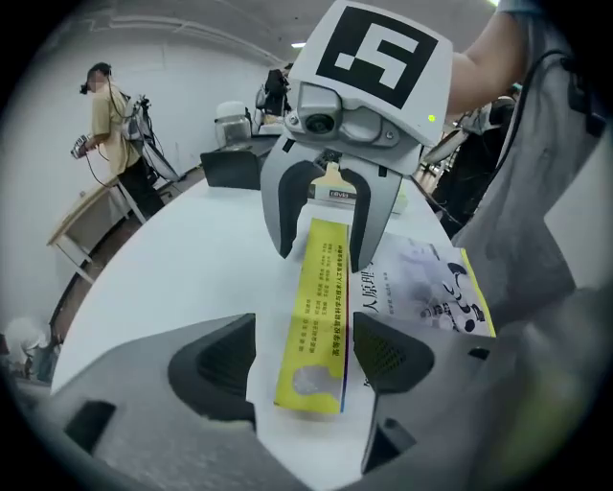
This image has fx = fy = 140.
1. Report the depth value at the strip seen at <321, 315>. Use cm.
11.5 cm
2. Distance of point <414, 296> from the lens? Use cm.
12.9 cm
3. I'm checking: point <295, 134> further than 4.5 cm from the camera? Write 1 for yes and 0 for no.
1
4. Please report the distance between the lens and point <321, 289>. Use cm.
13.0 cm
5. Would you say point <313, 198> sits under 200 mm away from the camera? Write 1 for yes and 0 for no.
0
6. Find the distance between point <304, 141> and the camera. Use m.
0.107 m
